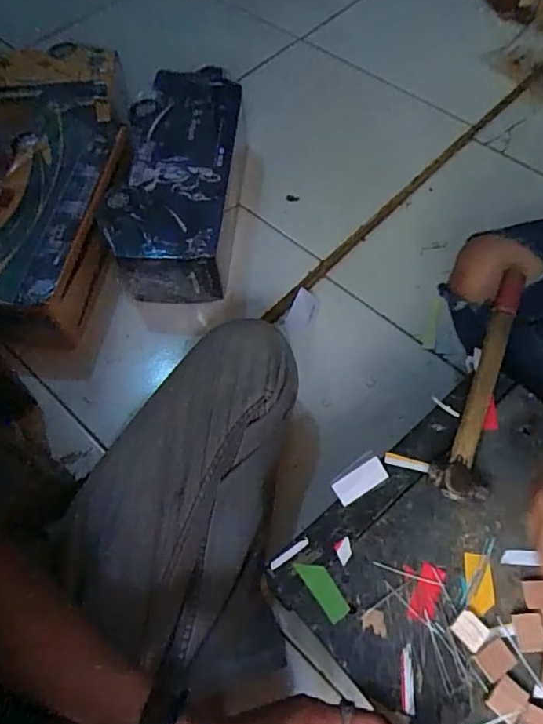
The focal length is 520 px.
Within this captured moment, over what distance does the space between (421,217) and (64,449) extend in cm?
62.6

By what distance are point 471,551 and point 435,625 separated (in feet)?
0.207

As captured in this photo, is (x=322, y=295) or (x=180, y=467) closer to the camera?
(x=180, y=467)

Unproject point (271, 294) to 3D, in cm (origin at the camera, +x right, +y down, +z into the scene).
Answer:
(-0.1, -9.6, 73.6)

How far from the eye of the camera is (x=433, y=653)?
0.374m

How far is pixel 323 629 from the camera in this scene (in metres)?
0.385

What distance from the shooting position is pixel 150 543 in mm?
482

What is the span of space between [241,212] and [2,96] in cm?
38.4

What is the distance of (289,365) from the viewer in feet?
1.912

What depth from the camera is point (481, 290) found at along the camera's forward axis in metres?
0.551

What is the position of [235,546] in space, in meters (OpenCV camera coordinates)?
(-0.037, 0.191, 0.535)

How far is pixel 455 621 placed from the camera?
37.8 centimetres

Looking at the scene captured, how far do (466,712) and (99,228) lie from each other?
0.635m

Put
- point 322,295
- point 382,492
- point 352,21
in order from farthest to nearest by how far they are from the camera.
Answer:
point 352,21
point 322,295
point 382,492

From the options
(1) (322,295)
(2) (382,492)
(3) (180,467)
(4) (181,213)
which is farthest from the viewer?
(1) (322,295)

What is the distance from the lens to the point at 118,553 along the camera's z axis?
47.7cm

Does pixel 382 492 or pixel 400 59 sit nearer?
pixel 382 492

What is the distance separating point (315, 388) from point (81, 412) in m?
0.307

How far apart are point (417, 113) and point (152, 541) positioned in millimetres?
786

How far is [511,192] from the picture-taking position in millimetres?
825

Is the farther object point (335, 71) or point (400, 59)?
point (400, 59)

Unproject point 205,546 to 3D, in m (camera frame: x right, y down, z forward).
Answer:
(-0.066, 0.186, 0.520)

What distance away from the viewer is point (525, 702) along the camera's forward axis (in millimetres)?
355
